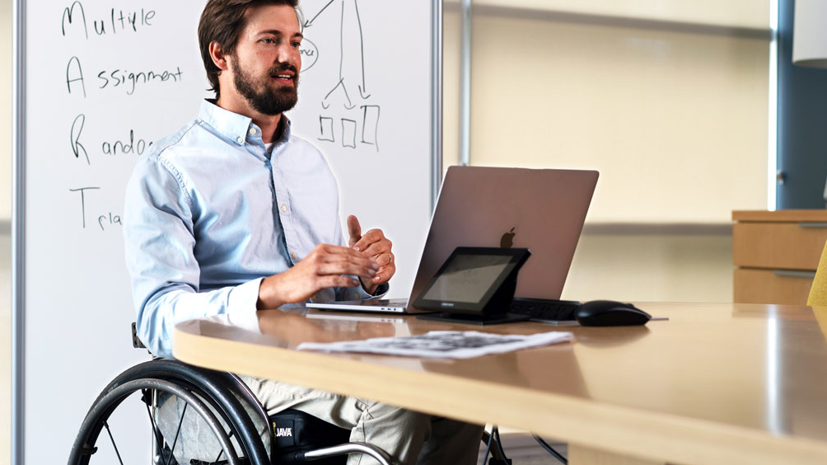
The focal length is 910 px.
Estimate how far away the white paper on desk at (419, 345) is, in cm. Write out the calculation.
Edges: (302, 343), (562, 343)
Real size ≈ 24.7 cm
Apparent size = 562 - 302 = 260 px
Distance = focal length × real size / apparent size = 910 × 24.7 / 260 = 86.5 cm
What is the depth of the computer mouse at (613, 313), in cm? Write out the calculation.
Edges: (574, 314), (650, 314)
Real size ≈ 9.2 cm
Apparent size = 650 - 574 = 76 px
Distance = focal length × real size / apparent size = 910 × 9.2 / 76 = 110.2 cm
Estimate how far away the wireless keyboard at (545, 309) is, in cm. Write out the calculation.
Edges: (510, 308), (577, 312)
Real size ≈ 8.6 cm
Apparent size = √((577 - 510)² + (312 - 308)²) = 67 px
Distance = focal length × real size / apparent size = 910 × 8.6 / 67 = 116.8 cm
